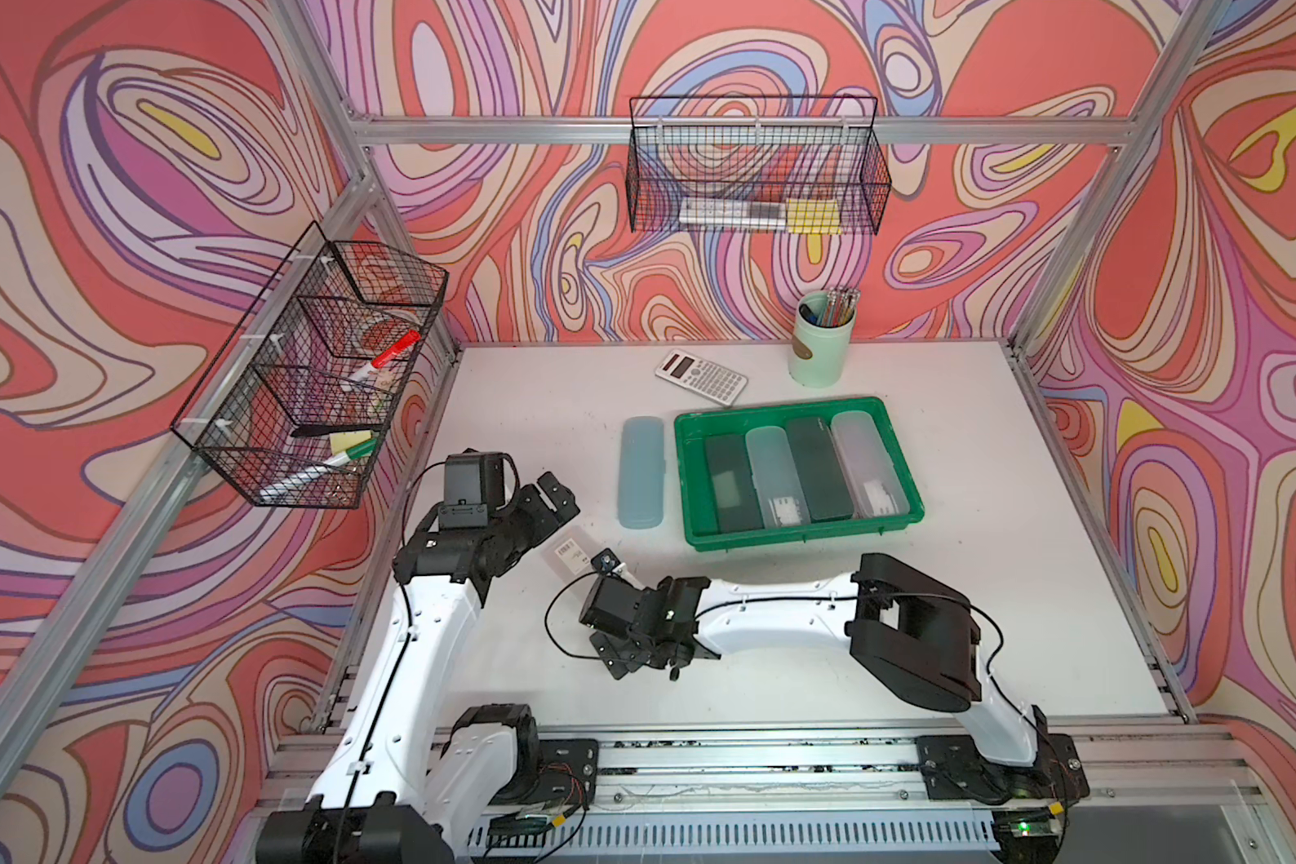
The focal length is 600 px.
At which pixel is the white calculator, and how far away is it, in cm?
(718, 383), 115.0 cm
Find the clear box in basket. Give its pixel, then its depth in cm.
(701, 213), 83.2 cm
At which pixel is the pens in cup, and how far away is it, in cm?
(840, 303), 106.2 cm
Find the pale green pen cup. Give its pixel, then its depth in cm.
(819, 356), 109.9 cm
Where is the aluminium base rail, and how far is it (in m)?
(721, 801), 0.734 m
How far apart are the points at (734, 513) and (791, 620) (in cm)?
43.6
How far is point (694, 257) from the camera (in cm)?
111.8
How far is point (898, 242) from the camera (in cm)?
110.2
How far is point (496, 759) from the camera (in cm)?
60.4
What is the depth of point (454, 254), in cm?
110.1
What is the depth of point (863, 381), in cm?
118.0
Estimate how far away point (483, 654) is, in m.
0.853
